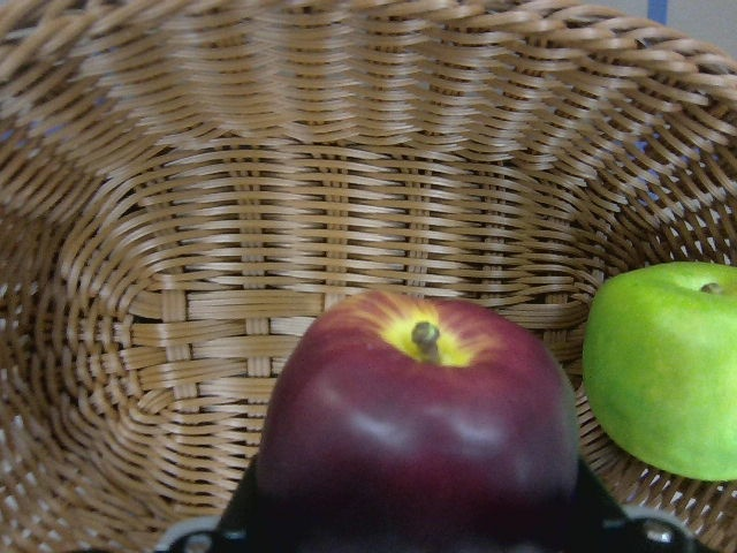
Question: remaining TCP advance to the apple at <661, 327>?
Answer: 2.5 centimeters.

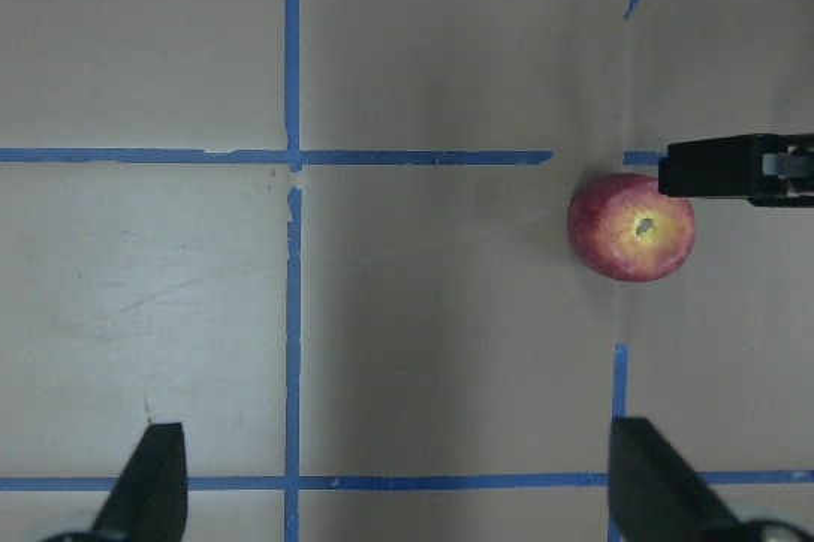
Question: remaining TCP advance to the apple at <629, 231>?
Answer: 28.0 centimeters.

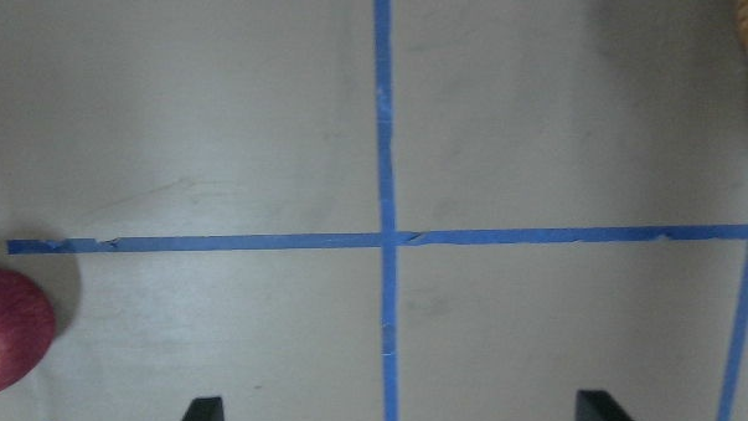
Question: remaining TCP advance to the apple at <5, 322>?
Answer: 17.6 centimeters.

